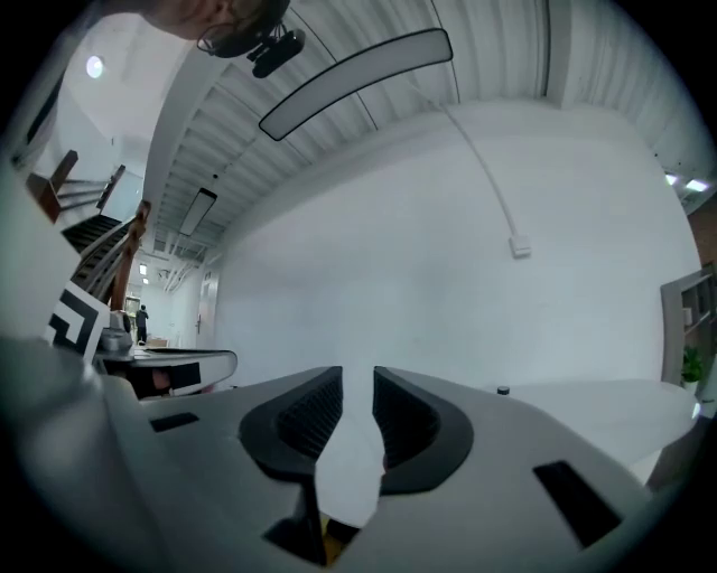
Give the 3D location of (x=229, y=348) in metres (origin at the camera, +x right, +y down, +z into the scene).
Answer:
(-1.470, 0.737, 1.621)

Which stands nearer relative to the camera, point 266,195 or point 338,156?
point 338,156

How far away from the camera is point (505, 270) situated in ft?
1.924

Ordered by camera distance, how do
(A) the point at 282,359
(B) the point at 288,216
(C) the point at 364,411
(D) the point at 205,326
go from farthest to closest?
(D) the point at 205,326
(B) the point at 288,216
(A) the point at 282,359
(C) the point at 364,411

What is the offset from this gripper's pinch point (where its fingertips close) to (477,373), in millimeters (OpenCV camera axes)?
(518, 316, 461)

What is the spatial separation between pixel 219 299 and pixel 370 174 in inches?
96.04

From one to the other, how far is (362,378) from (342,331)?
0.905 ft

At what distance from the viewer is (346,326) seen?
915mm

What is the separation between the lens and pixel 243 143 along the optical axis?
1109 millimetres

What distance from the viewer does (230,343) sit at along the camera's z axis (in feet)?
5.312

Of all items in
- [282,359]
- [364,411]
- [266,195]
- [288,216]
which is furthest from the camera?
[266,195]

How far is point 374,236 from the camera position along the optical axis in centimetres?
93.4

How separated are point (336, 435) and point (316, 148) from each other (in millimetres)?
2253

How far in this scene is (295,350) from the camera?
107.5cm

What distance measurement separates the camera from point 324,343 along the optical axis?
0.969 meters

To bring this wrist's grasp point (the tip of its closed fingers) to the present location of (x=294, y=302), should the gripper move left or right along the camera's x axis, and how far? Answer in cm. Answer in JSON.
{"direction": "left", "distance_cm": 43.4}

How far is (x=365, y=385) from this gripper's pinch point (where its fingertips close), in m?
0.832

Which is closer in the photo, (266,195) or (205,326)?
(266,195)

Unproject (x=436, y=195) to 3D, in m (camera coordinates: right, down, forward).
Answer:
(0.434, -0.486, 0.795)

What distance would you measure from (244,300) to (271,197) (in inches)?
47.16

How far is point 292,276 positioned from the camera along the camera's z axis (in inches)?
47.90

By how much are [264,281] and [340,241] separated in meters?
0.835

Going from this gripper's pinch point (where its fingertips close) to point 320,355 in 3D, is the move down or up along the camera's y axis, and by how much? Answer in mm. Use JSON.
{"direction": "down", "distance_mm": 371}

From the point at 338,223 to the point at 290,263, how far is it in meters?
0.495

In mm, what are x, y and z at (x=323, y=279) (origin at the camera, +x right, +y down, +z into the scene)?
(-208, -39, 1064)

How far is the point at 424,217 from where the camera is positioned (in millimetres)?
811

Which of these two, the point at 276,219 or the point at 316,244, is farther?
the point at 276,219
